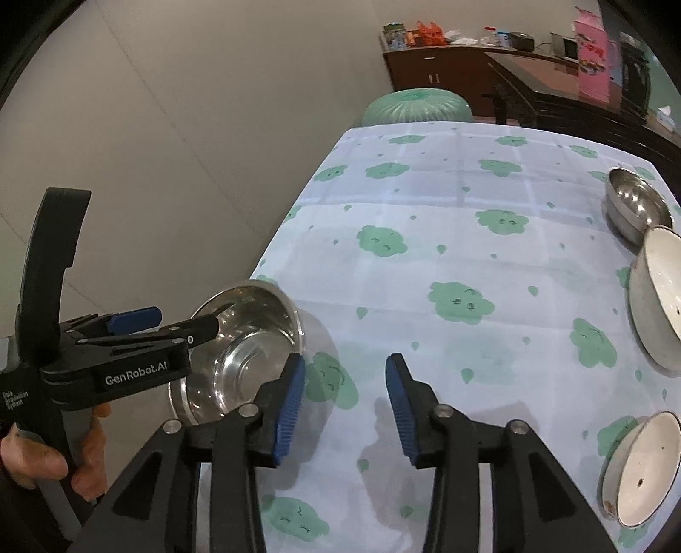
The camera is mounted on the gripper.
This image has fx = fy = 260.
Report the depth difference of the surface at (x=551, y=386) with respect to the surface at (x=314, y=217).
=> -21.6 cm.
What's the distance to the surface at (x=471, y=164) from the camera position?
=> 33.4 cm.
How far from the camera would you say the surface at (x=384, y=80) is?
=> 159.1 cm.
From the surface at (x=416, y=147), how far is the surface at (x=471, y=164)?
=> 11.4 cm.
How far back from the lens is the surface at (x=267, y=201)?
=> 71.4 cm.
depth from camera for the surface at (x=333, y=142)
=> 101.0 cm.
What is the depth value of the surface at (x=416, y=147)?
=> 40.2 cm.
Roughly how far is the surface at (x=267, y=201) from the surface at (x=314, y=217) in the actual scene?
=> 41.1 cm.
